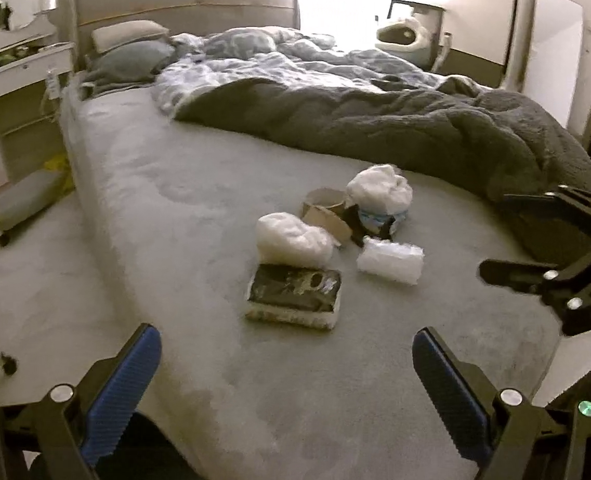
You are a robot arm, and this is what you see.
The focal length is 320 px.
spatial distance the surface at (x=442, y=290) to the surface at (x=98, y=345):
29.8 in.
spatial distance the surface at (x=35, y=308) to the surface at (x=307, y=151):
34.6 in.
spatial distance the surface at (x=472, y=67) to the surface at (x=324, y=364):
87.7 in.
